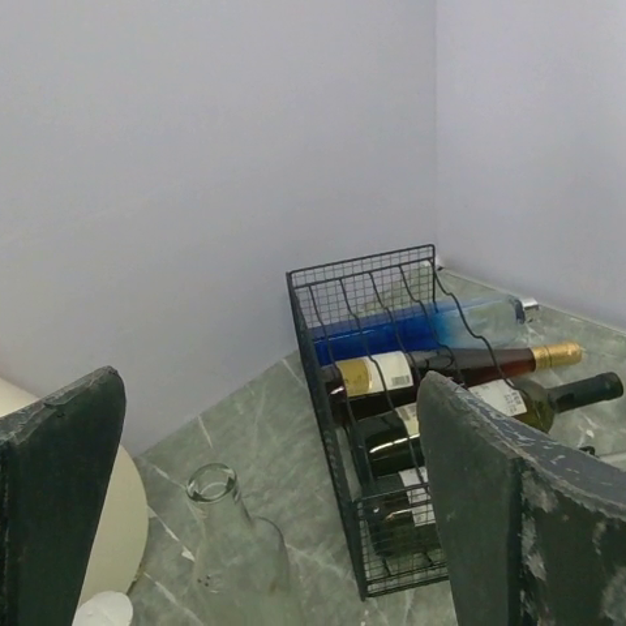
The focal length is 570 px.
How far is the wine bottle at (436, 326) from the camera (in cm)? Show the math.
Physical span ≈ 30.7 cm
Opposite edges: (313, 340), (534, 316)
Apparent span = √((534 − 313)² + (340 − 316)²) = 222 px
Depth = focal length × physical span ÷ apparent span = 570 × 30.7 ÷ 222 = 78.8 cm
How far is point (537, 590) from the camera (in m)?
0.077
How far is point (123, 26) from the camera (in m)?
0.530
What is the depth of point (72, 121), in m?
0.526
